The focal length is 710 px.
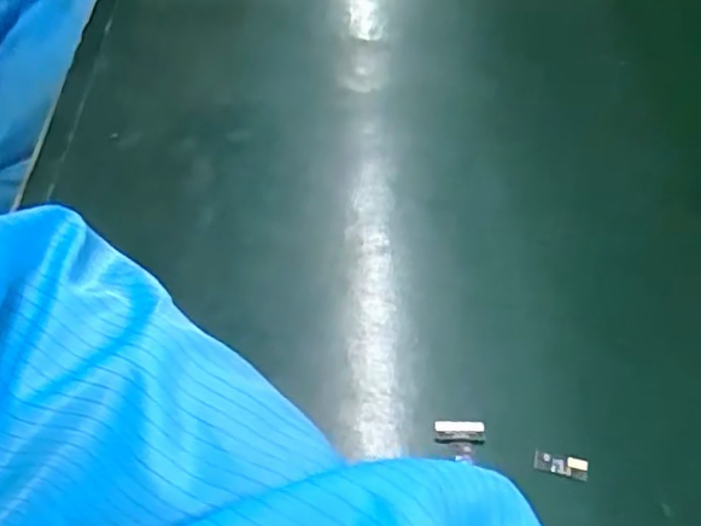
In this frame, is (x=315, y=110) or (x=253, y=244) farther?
(x=315, y=110)

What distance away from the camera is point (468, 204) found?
375 millimetres

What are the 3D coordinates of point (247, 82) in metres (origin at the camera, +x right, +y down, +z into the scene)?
(-0.064, -0.110, 0.447)

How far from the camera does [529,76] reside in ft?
1.385

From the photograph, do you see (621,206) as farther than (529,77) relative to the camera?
No

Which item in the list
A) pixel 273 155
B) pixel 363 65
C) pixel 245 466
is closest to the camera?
pixel 245 466

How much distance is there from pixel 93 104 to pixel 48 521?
0.936 ft

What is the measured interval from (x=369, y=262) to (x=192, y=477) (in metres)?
0.173

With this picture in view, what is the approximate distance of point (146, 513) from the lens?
0.195m

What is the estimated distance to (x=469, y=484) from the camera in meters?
0.197

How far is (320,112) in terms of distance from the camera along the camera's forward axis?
425 millimetres

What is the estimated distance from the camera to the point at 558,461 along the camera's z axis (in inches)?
11.16

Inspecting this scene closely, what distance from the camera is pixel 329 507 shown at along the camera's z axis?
0.179 metres

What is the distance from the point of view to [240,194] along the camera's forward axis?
381mm

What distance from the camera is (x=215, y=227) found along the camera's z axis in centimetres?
37.7

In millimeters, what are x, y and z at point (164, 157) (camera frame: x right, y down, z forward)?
(-105, -59, 402)

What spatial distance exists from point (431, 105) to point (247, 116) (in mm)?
106

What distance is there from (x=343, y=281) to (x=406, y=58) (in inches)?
7.20

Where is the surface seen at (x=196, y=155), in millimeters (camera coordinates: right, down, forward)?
(-86, -59, 398)

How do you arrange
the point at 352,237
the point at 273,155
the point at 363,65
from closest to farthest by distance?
the point at 352,237
the point at 273,155
the point at 363,65

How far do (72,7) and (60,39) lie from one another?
37mm

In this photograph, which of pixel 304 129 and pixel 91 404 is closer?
pixel 91 404
